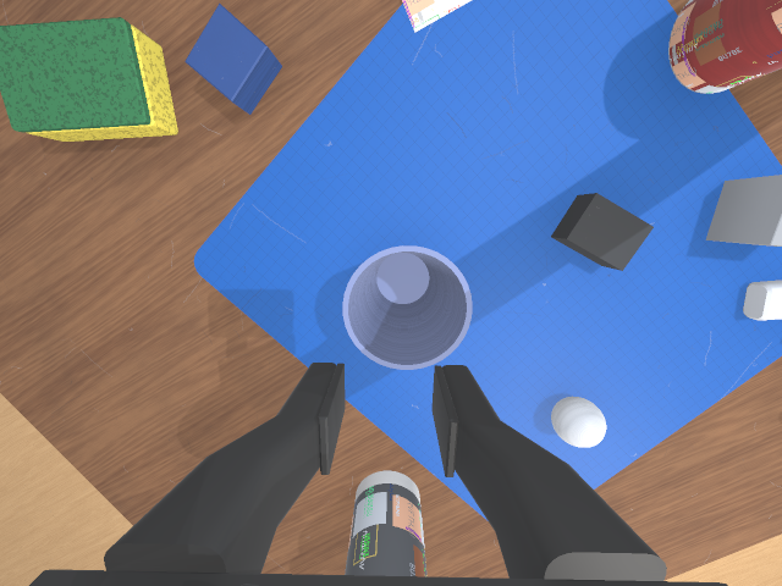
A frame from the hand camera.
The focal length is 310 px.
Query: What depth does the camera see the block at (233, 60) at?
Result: 19.8 centimeters
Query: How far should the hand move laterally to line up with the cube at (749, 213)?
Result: 24.9 centimeters right
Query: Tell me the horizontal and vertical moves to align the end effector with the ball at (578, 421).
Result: 14.8 centimeters right / 10.4 centimeters down
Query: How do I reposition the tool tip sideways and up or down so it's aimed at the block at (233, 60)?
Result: 9.9 centimeters left / 14.9 centimeters up
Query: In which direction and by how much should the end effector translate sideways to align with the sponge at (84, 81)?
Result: 19.2 centimeters left
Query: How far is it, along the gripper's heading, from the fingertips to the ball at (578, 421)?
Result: 12.0 centimeters
